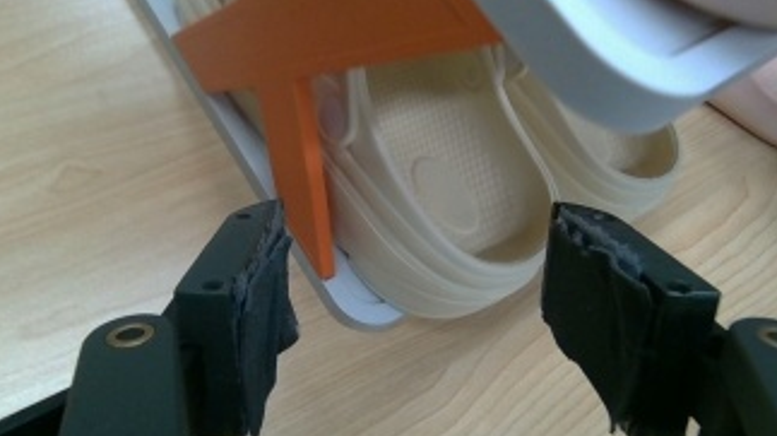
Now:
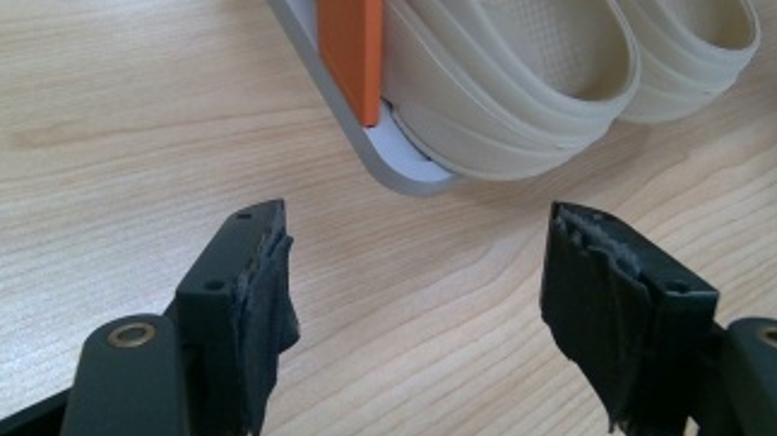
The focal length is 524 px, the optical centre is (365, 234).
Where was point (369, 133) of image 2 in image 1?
[326, 284]
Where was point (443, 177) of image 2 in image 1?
[396, 316]
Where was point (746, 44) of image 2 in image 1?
[668, 168]
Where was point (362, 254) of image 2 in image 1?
[325, 394]
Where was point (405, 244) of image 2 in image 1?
[365, 379]
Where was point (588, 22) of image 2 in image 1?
[516, 170]
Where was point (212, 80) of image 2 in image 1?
[188, 247]
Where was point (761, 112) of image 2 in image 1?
[714, 187]
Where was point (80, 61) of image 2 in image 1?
[74, 248]
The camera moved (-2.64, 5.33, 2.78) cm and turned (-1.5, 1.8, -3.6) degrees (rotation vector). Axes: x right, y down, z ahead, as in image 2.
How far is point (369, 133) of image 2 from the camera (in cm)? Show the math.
Same point in image 1: (326, 284)
Lens distortion: small
Corrected for the turn = (326, 284) rotated by (1.5, -1.8, 3.6) degrees = (307, 267)
Disparity in y = 267 − 133 = 134 px
Pixels from centre = 267 − 234 = 33 px
Depth = (focal length × move down − pixels from centre × move ahead) / disparity = (524 × 5.33 − 33 × 2.78) / 134 = (2792.92 − 91.74) / 134 = 2701.18 / 134 = 20.2 cm
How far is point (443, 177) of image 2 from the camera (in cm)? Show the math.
Same point in image 1: (396, 316)
Lens distortion: small
Corrected for the turn = (396, 316) rotated by (1.5, -1.8, 3.6) degrees = (375, 303)
Disparity in y = 303 − 177 = 126 px
Pixels from centre = 303 − 234 = 69 px
Depth = (focal length × move down − pixels from centre × move ahead) / disparity = (524 × 5.33 − 69 × 2.78) / 126 = (2792.92 − 191.82) / 126 = 2601.1 / 126 = 20.6 cm
